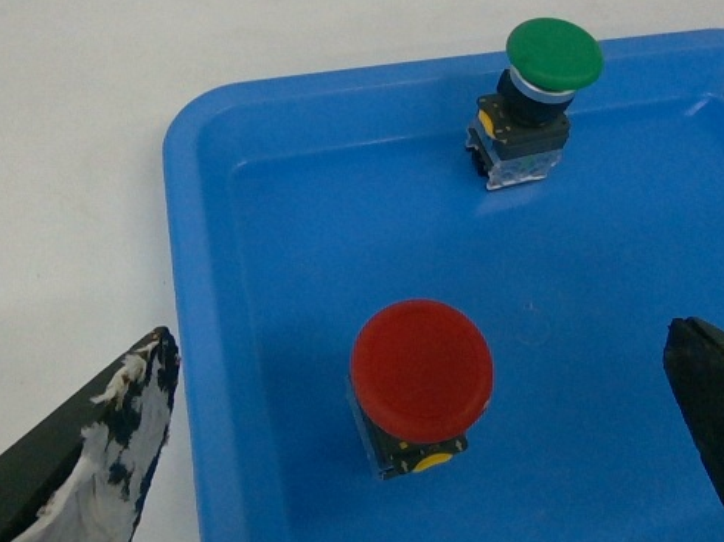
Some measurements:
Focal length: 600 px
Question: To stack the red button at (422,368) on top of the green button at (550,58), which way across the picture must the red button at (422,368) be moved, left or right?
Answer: right

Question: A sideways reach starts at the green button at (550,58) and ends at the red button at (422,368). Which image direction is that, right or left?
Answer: left

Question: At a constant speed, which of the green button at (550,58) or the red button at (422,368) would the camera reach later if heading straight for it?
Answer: the green button

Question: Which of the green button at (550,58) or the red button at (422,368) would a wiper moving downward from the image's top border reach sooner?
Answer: the green button

